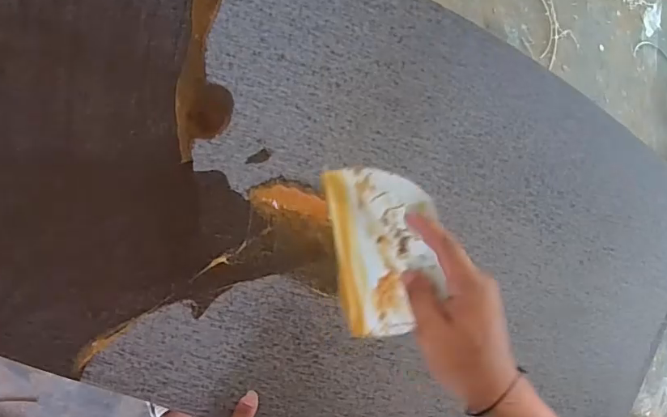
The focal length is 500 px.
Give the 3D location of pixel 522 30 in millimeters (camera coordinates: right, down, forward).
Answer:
(512, -476, 1204)

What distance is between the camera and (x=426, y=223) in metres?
0.366

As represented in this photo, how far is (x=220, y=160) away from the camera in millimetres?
503

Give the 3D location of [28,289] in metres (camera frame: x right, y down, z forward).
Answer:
(-0.314, 0.079, 0.445)

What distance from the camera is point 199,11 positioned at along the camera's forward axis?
1.526ft

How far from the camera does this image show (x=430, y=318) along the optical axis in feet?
1.182

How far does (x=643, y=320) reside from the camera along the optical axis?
0.709 m

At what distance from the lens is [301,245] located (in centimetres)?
53.6

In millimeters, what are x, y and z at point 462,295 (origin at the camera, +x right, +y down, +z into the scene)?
(93, 59, 345)

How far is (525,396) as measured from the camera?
0.334 meters

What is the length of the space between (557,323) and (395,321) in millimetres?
364

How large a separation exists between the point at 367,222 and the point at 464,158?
0.204 meters

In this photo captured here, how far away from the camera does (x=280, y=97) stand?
1.666 feet

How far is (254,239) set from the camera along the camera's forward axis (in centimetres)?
52.1
